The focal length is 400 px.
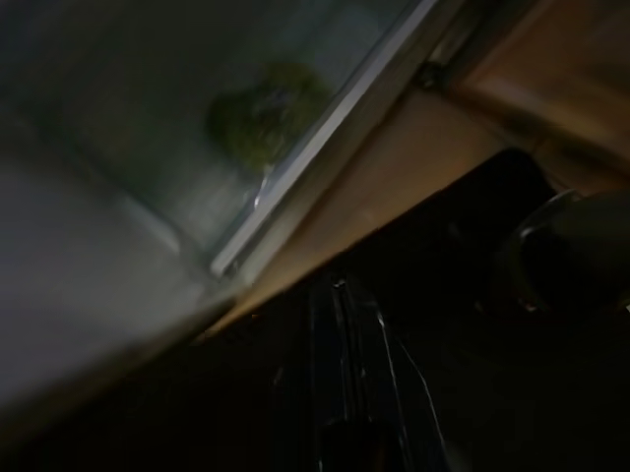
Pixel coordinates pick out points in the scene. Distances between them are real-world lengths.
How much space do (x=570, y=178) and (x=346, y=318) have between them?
35.51 inches

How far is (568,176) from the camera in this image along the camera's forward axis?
81.8 centimetres

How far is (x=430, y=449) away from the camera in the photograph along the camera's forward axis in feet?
0.21

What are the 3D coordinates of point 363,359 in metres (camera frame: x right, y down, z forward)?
(0.009, 0.025, 0.076)

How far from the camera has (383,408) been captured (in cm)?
6.7

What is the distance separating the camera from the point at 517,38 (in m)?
0.62

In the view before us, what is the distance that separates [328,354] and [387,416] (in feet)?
0.05

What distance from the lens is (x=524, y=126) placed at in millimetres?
828

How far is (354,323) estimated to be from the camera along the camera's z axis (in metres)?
0.08

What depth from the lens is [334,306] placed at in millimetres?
90

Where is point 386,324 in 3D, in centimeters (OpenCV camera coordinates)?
(1.4, 2.0, 8.4)

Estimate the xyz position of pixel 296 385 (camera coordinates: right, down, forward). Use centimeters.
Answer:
(-0.4, 2.9, 7.5)

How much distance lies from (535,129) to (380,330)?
2.897 feet

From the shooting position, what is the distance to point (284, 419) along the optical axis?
70 mm

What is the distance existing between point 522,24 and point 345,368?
2.123 feet

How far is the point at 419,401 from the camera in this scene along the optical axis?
0.224 feet
